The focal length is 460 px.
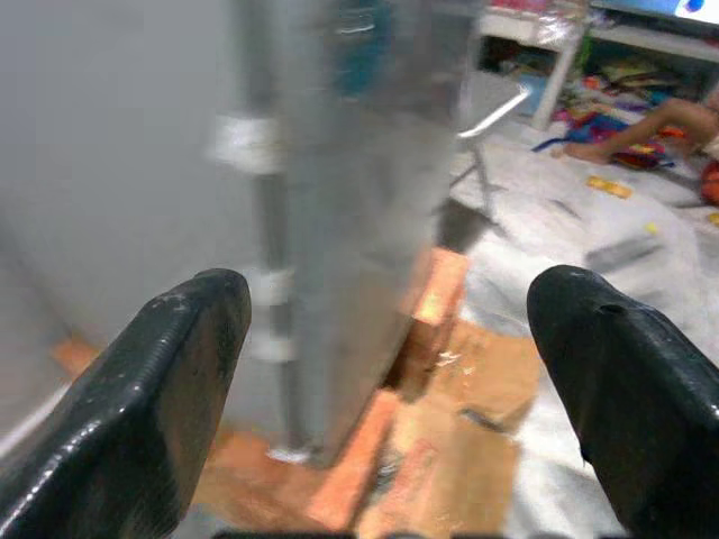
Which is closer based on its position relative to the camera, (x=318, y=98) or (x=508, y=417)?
(x=318, y=98)

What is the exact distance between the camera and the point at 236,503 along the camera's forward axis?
0.665 metres

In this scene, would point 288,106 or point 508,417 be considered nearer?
point 288,106

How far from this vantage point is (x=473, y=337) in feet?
3.334

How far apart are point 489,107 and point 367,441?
71.8cm

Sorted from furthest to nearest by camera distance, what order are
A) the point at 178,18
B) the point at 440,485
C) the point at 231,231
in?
the point at 440,485
the point at 231,231
the point at 178,18

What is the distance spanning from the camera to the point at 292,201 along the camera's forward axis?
0.954 ft

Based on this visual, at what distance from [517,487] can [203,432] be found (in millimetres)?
859

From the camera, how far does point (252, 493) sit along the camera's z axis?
600mm

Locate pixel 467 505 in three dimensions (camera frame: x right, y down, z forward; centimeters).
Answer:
(17.7, 40.2, 76.7)

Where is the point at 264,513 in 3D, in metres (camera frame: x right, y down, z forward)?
(-0.138, 0.341, 0.630)

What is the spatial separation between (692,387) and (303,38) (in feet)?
0.733

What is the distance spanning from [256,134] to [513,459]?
2.580 feet

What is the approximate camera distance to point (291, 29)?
218 mm

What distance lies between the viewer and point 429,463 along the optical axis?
81.1 centimetres

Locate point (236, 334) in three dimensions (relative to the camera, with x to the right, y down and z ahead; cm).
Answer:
(-2.7, 1.4, 9.6)

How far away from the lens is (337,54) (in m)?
0.252

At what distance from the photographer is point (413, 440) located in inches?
32.88

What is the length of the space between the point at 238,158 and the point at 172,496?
0.238 metres

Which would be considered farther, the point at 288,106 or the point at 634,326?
the point at 288,106

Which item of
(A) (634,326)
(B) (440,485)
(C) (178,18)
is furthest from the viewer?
(B) (440,485)

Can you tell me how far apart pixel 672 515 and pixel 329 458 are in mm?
564

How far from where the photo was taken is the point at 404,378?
3.029ft
